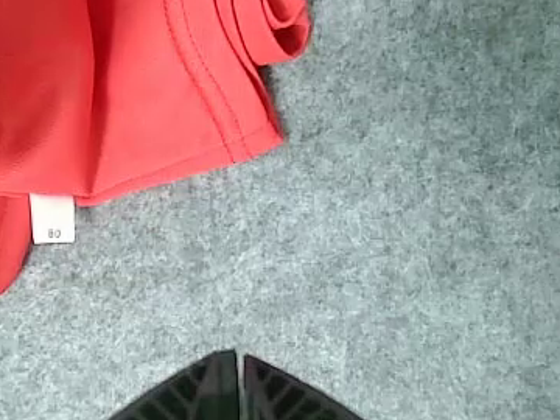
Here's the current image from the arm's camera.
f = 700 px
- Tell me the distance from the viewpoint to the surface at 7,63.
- approximately 197 millimeters
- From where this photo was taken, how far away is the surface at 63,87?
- approximately 215 millimeters
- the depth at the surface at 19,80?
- approximately 204 millimeters
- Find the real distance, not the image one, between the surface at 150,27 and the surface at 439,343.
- approximately 141 millimeters
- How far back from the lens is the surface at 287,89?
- approximately 237 millimeters
